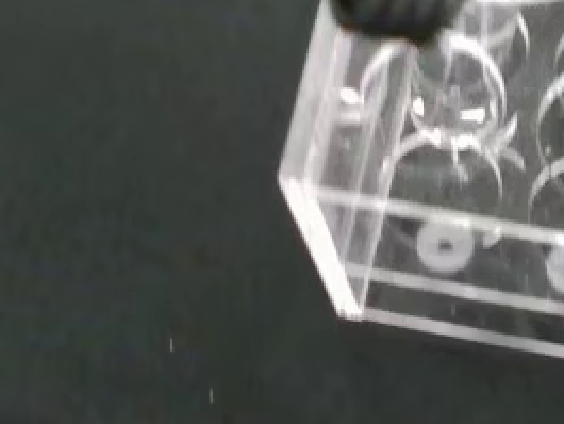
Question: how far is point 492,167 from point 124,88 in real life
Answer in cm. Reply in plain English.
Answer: Around 7.4 cm, point to point.

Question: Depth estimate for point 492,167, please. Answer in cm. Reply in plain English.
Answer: It's roughly 23.6 cm from the lens.

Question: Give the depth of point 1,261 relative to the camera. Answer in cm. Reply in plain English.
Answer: I'd say 24.9 cm.

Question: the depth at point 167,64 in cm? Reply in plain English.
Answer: 25.7 cm.

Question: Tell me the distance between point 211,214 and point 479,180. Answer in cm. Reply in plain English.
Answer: That's roughly 5.1 cm.

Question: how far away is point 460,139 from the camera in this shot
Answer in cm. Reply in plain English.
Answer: It's 23.9 cm away.

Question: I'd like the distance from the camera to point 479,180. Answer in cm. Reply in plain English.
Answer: Point 479,180 sits about 23.6 cm away.

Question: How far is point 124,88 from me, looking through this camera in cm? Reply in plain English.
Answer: The depth is 25.7 cm.

